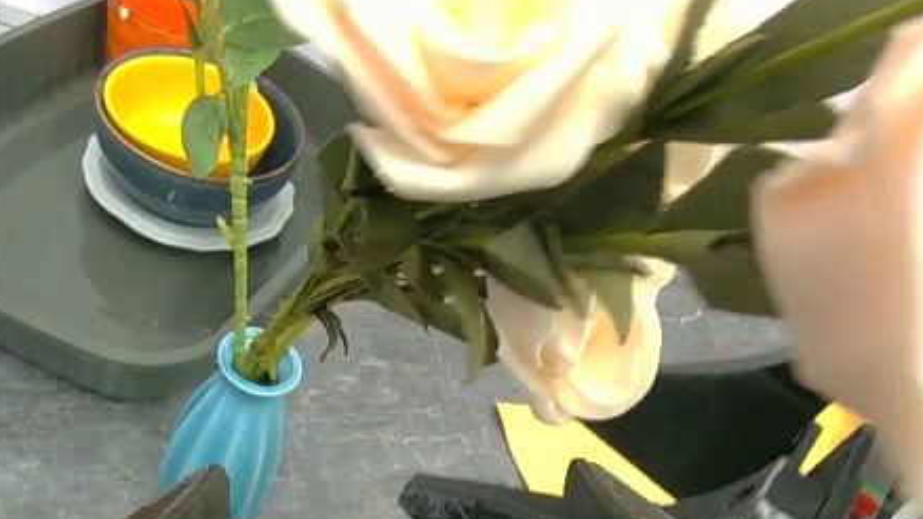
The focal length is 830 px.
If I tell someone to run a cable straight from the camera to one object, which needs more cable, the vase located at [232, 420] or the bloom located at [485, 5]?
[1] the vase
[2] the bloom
[1]

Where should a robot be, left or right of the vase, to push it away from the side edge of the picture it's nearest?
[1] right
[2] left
[2]

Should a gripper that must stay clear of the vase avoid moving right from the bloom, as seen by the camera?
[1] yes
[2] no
[2]

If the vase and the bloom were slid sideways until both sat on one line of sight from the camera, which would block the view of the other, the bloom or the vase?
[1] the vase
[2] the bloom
[2]

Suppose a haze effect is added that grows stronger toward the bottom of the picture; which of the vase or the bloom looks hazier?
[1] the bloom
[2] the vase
[2]

